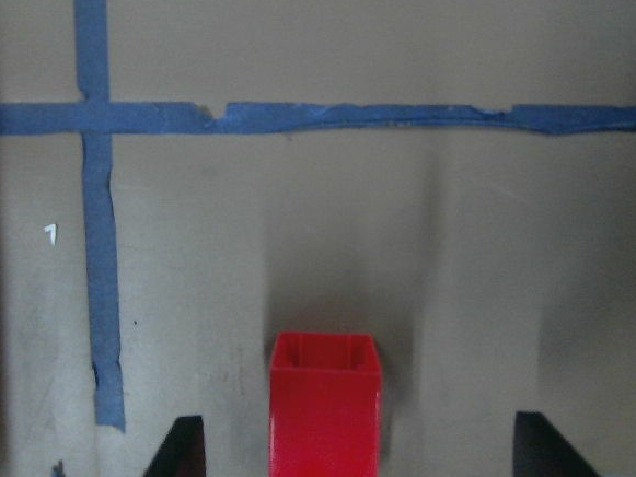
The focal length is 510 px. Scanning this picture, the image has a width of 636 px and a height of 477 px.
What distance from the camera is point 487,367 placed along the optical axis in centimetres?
17.1

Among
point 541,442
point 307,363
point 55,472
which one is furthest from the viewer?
point 55,472

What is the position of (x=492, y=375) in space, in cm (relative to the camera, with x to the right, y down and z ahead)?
(5.9, 4.7, 17.1)

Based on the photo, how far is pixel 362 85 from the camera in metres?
0.159

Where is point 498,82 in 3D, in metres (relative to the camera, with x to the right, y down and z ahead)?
(0.057, -0.049, 0.158)

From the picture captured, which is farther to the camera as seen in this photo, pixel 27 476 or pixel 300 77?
pixel 27 476

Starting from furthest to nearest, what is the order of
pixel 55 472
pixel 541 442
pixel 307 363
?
pixel 55 472 → pixel 307 363 → pixel 541 442

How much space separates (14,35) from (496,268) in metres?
0.170

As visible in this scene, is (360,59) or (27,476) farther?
(27,476)

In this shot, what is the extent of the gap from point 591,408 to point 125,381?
160 millimetres

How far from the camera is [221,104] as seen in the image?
16.0cm

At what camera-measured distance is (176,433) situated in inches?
5.26

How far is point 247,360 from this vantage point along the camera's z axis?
172mm

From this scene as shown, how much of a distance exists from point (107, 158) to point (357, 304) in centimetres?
9.4

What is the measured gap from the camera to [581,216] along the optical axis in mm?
163

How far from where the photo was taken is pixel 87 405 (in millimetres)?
175

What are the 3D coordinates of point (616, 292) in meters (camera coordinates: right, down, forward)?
(0.099, 0.018, 0.167)

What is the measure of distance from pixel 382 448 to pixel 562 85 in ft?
0.439

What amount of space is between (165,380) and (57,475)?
0.177 feet

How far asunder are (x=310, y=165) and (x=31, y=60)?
0.094m

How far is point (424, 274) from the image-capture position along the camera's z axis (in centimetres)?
16.7

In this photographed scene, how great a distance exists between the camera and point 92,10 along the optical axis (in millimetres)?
157
